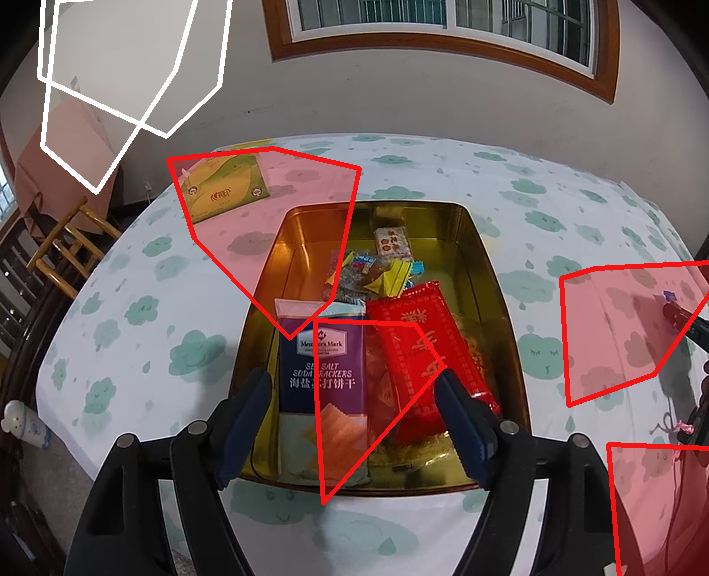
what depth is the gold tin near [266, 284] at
approximately 204 millimetres
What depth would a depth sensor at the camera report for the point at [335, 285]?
approximately 210 millimetres
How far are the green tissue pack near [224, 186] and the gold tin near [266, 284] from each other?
approximately 226 millimetres
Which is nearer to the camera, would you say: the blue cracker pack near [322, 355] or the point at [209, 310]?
the blue cracker pack near [322, 355]
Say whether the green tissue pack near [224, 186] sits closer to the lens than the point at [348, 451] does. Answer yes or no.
no
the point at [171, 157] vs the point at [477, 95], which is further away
the point at [171, 157]
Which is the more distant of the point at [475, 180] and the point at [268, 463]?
the point at [475, 180]
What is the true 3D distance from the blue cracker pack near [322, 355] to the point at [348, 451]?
approximately 60 millimetres
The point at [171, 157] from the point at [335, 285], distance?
approximately 1843 millimetres
